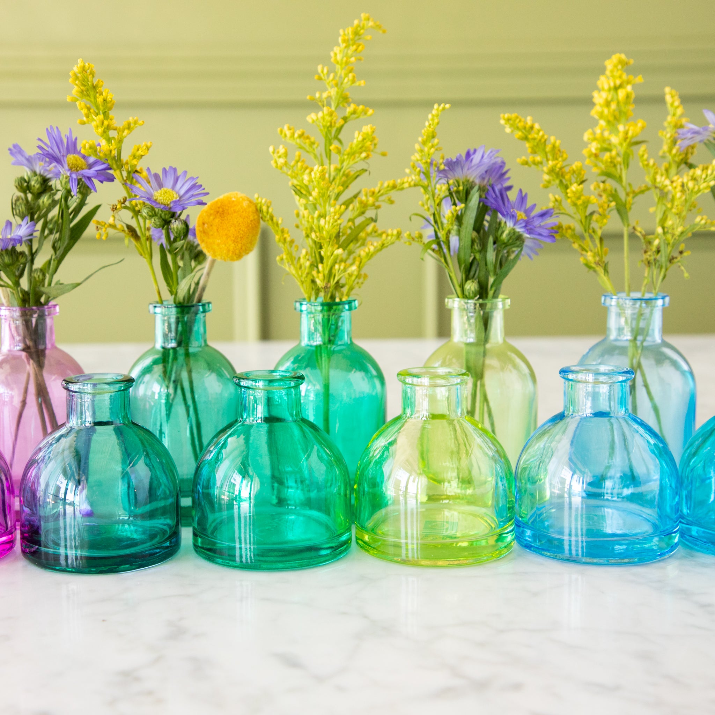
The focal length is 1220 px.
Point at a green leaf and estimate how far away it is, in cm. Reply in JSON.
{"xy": [69, 286], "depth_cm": 60.9}
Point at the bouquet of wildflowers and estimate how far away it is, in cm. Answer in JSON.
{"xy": [474, 233], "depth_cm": 64.0}
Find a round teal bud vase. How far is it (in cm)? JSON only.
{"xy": [271, 484], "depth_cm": 56.7}
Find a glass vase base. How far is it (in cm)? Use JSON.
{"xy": [101, 548], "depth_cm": 57.4}
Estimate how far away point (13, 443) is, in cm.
63.5
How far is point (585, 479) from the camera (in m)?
0.571
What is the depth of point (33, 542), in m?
0.579
